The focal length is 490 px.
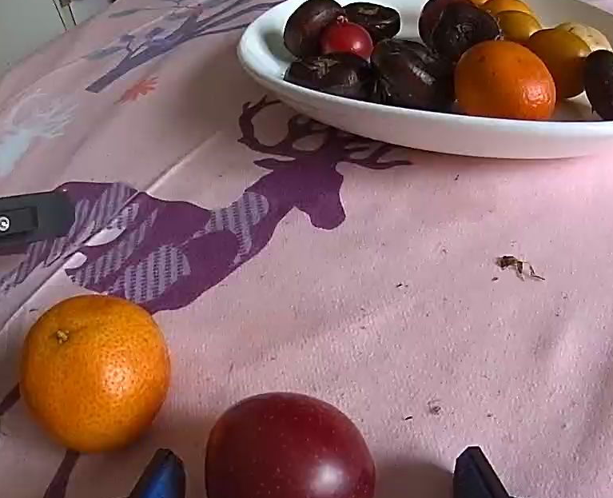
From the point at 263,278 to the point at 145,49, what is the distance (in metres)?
0.316

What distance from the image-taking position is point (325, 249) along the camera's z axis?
0.594 ft

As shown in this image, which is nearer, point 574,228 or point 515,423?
point 515,423

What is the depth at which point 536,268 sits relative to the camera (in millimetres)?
161

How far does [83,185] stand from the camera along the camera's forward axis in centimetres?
24.7

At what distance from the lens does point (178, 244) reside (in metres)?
0.198

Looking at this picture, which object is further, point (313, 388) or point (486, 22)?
point (486, 22)

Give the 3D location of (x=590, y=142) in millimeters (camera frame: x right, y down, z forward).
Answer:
(110, -46, 169)

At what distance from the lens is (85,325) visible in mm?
121

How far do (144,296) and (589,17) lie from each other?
335mm

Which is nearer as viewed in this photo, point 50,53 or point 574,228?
point 574,228

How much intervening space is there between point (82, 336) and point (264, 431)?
0.057 metres

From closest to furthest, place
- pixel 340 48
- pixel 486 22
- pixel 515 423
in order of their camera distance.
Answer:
1. pixel 515 423
2. pixel 486 22
3. pixel 340 48

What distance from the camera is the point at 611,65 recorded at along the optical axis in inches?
7.38

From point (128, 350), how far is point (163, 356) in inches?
0.51

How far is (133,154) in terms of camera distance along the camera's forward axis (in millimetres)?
258

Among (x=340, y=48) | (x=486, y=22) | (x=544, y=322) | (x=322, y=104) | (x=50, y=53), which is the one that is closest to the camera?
(x=544, y=322)

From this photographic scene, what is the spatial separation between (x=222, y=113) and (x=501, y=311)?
19.2 centimetres

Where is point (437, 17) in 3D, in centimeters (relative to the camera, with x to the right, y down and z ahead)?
(7.4, -13.8, 26.0)

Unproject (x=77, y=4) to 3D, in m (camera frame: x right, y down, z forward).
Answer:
(-0.705, -0.794, 1.292)

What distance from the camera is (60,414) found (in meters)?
0.113

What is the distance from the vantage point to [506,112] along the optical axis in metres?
0.185
